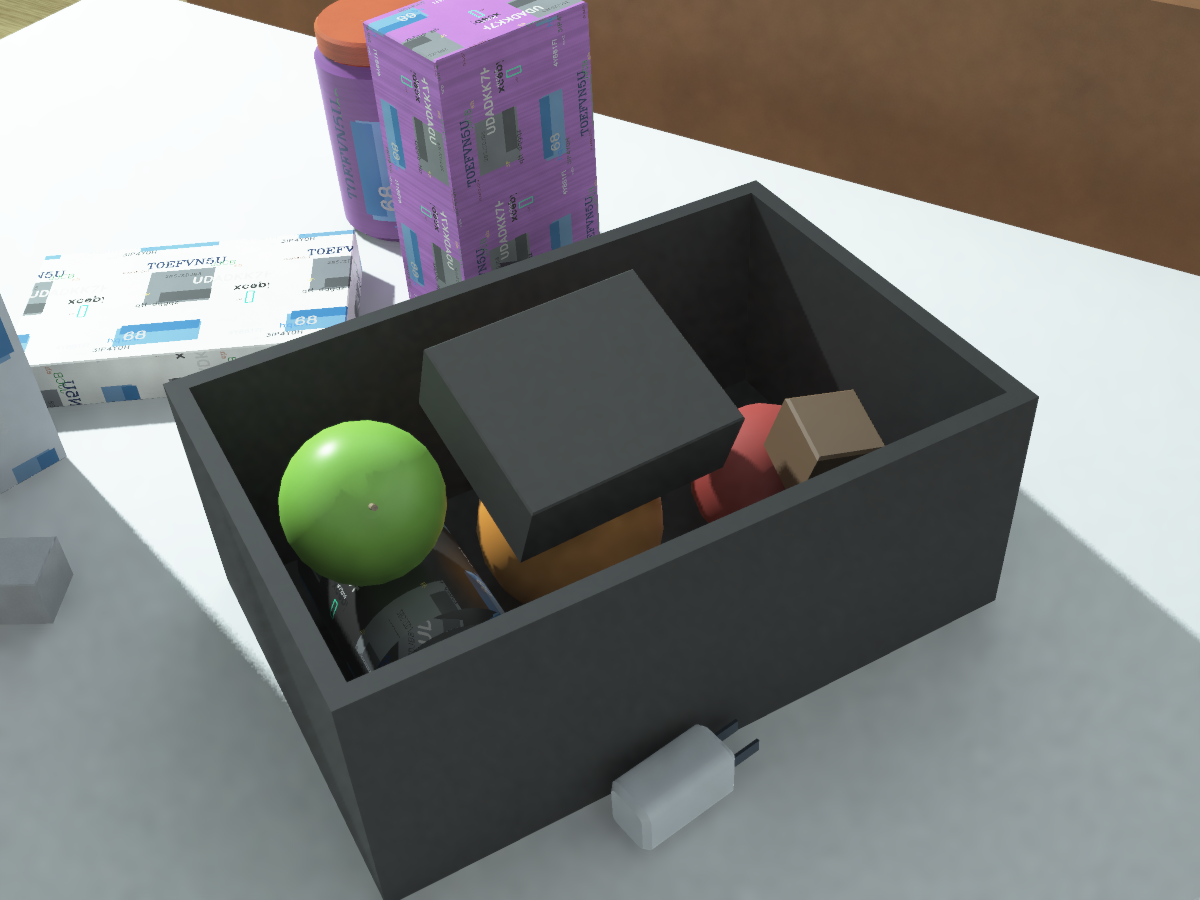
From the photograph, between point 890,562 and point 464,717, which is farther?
point 890,562

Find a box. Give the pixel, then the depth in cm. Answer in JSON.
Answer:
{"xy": [485, 132], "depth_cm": 70.8}

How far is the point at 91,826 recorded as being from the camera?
55.5 cm

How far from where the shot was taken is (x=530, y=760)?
513mm

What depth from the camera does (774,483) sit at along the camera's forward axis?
606mm

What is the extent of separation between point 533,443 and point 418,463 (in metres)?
0.045

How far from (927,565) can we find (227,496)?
0.287 meters

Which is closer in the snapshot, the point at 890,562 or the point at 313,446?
the point at 313,446

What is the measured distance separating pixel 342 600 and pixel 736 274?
0.875ft

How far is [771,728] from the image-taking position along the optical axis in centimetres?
57.5

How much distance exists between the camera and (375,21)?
703 millimetres

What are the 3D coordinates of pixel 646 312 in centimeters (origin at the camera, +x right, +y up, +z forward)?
(2.0, 5.8, 57.6)

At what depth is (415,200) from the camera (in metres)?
0.752

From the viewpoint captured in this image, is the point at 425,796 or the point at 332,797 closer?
the point at 425,796

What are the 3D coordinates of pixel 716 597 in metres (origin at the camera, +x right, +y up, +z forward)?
(0.044, -0.055, 0.513)

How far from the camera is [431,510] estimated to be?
0.528 m

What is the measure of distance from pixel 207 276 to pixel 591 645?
0.417 metres

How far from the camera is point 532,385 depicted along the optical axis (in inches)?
21.52
